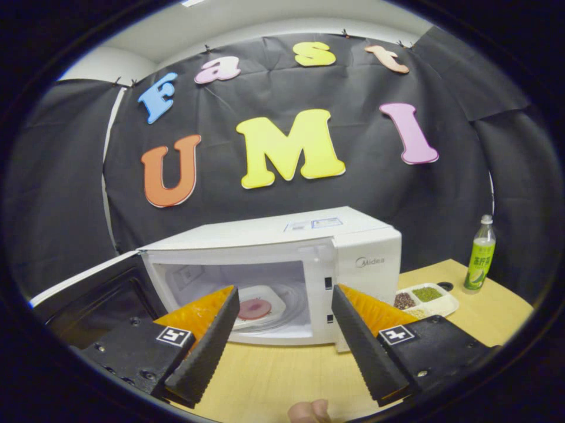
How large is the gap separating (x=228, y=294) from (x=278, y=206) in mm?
548

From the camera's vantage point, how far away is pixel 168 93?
25.22 inches

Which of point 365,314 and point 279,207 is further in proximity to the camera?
point 279,207

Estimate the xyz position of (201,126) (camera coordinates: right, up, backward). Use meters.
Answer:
(-0.330, 0.402, -0.658)

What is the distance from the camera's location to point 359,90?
1.877 ft

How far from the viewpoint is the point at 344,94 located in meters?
0.585

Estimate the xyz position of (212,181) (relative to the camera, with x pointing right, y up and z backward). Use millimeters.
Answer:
(-267, 132, -681)

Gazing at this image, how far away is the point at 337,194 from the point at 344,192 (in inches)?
0.92

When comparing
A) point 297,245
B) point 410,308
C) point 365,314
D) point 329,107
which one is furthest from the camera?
point 329,107

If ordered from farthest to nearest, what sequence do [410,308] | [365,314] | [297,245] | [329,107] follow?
[329,107], [410,308], [297,245], [365,314]

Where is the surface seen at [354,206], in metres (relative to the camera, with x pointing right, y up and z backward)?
(0.249, 0.021, -0.629)

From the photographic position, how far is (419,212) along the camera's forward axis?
1.931ft

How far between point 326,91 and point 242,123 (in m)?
0.368

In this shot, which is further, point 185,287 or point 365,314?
point 185,287

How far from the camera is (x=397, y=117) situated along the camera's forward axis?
0.552 m

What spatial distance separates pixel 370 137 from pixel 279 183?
0.390 metres

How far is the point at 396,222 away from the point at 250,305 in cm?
57.5

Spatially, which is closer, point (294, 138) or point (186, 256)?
point (186, 256)

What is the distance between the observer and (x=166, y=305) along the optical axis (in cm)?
30.4

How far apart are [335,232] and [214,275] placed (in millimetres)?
424

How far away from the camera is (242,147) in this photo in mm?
656

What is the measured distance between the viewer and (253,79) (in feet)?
2.028

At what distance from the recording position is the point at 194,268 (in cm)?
45.7
